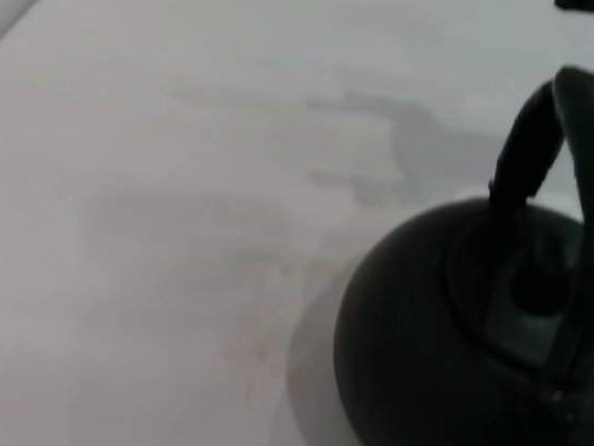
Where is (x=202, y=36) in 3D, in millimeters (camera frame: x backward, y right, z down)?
(-451, -64, -126)

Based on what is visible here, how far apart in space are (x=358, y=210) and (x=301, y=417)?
4.93 inches

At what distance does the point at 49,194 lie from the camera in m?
0.348

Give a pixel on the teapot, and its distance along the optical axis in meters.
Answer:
(479, 344), 0.219 meters

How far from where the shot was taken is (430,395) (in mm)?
220

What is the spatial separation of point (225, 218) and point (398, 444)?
163mm

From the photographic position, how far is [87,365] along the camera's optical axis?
0.943 feet

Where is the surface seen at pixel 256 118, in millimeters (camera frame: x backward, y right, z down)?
(-404, -24, -64)

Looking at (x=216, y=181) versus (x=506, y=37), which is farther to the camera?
(x=506, y=37)

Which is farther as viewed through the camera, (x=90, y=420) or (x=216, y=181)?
(x=216, y=181)

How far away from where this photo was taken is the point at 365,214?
360mm

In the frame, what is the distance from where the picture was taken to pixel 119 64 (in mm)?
422

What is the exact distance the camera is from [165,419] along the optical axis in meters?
0.274

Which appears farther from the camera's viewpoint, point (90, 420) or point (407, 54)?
point (407, 54)

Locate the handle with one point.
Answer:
[593,182]

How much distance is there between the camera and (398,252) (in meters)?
0.257

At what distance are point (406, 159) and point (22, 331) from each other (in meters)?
0.227

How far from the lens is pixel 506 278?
0.764 feet

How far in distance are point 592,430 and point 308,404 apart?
0.118 meters
